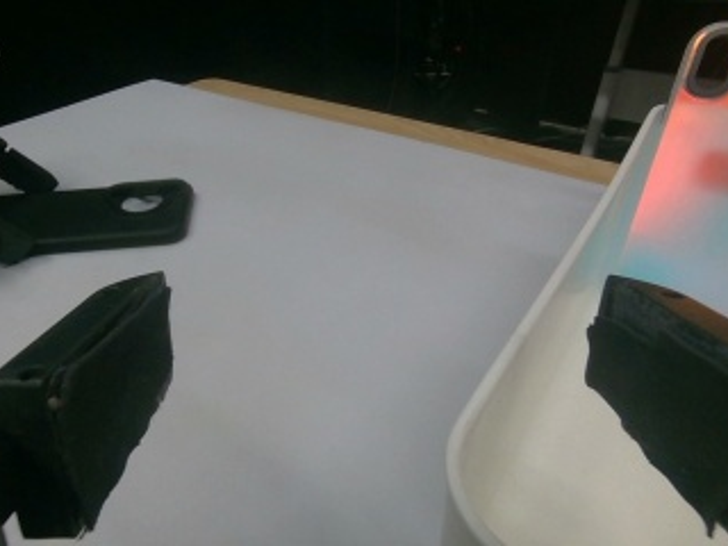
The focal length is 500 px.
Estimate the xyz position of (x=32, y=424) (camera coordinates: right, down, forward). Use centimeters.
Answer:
(-4.1, 1.9, 5.8)

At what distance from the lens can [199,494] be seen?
0.188m

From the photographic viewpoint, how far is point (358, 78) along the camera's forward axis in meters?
1.574

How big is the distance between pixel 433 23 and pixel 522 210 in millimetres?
1702

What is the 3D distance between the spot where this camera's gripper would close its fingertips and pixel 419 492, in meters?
0.115

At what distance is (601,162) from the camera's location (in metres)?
0.484

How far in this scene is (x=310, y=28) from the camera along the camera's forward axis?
59.03 inches

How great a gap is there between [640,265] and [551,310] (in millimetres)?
160

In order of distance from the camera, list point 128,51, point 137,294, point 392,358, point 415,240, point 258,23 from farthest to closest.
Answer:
point 258,23 > point 128,51 > point 415,240 > point 392,358 > point 137,294

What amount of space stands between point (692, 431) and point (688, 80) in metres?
0.244

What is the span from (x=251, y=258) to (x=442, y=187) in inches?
6.54

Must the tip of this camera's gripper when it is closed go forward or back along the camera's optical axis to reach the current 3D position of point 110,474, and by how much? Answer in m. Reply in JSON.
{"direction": "back", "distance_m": 0.043}

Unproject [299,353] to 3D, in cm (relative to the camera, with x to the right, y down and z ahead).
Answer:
(-3.3, 4.1, 24.9)

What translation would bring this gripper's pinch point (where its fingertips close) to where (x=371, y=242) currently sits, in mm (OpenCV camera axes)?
(4, -27, 220)

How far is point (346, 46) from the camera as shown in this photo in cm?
152.4

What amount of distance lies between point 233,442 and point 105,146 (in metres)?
0.368

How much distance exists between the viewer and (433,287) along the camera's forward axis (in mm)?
294

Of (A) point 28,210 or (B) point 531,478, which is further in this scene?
(A) point 28,210

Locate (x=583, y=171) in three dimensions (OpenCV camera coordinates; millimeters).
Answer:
(199, -92, 465)

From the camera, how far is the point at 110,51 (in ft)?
3.873

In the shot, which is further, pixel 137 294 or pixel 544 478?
pixel 544 478

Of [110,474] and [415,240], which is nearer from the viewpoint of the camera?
[110,474]

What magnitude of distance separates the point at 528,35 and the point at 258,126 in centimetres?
143.1

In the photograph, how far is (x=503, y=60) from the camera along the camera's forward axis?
1788 mm

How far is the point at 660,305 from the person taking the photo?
0.083 meters

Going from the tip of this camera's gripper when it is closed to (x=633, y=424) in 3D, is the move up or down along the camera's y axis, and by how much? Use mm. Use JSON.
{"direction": "down", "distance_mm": 20}

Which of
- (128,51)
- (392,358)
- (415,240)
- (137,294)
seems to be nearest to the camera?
(137,294)
